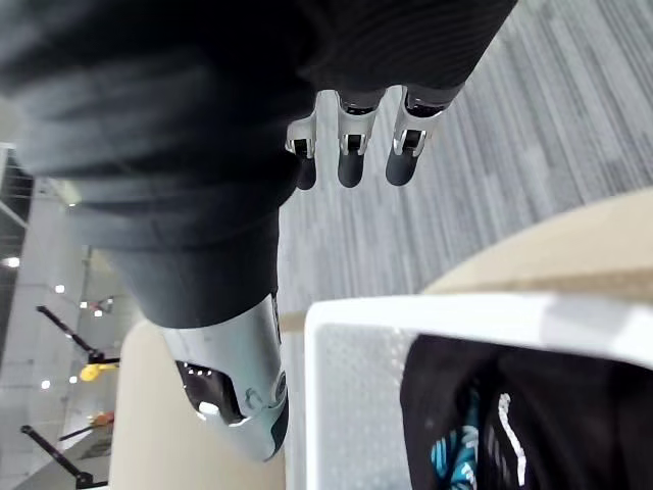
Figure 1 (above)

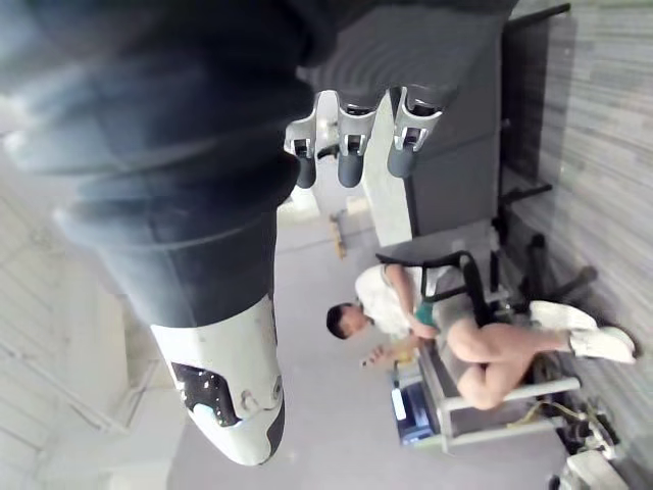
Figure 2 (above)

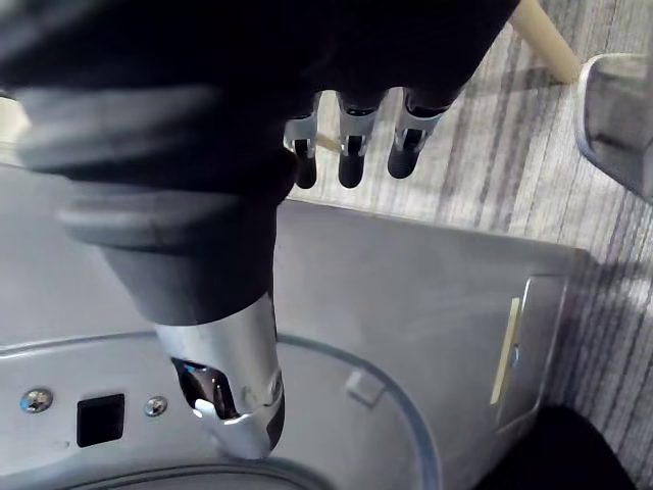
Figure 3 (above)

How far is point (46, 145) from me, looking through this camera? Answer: about 5 cm
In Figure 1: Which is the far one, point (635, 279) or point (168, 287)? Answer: point (635, 279)
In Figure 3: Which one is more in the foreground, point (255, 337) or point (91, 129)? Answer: point (91, 129)
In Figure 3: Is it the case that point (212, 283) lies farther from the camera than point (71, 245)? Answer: no
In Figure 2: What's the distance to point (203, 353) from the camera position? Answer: about 8 cm
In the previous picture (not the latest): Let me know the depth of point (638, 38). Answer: about 70 cm
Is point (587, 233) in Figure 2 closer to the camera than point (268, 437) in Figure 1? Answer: no
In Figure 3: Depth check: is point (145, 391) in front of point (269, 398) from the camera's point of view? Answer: no
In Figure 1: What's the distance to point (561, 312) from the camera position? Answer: about 9 cm
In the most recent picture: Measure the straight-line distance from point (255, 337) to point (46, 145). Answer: about 5 cm
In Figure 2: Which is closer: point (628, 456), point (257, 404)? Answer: point (257, 404)
